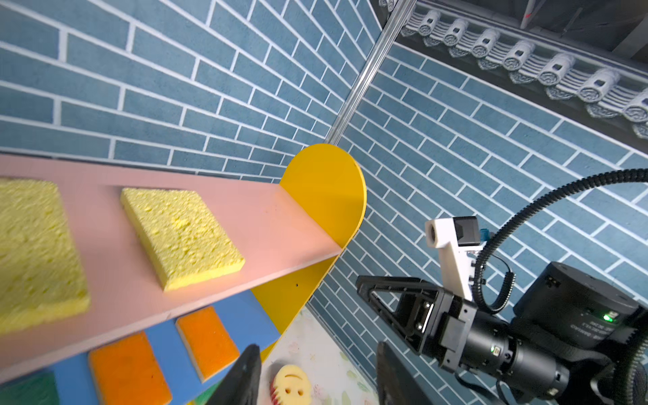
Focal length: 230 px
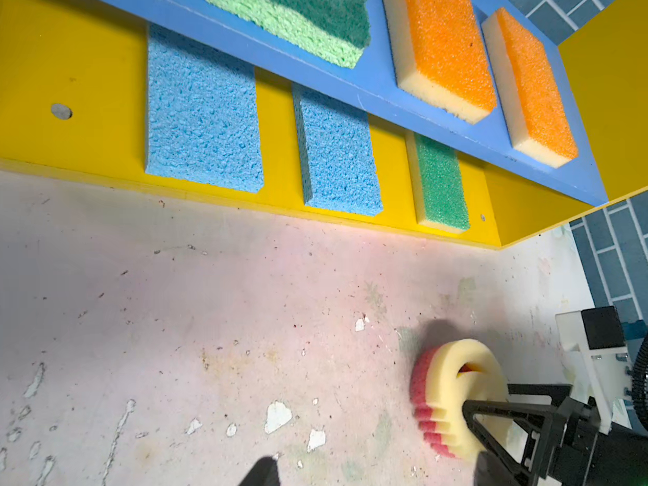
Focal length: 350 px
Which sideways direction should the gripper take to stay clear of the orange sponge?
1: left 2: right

1: left

